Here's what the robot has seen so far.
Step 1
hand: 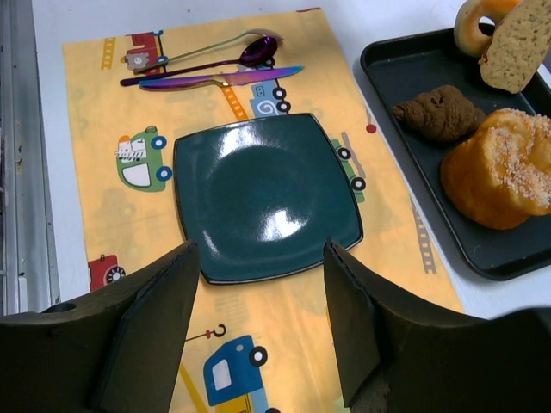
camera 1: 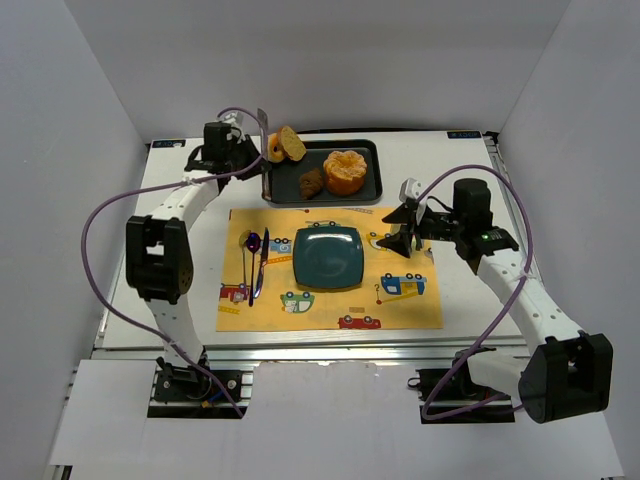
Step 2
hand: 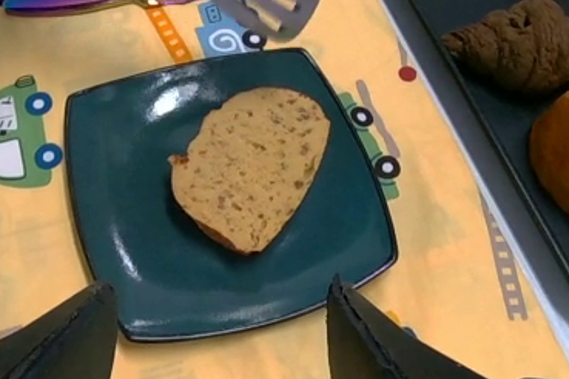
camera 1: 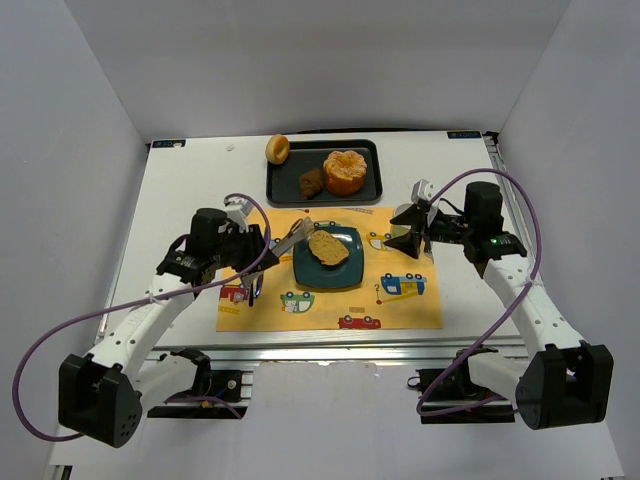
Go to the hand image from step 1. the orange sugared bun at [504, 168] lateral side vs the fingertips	right
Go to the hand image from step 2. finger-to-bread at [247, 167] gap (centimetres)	22.2
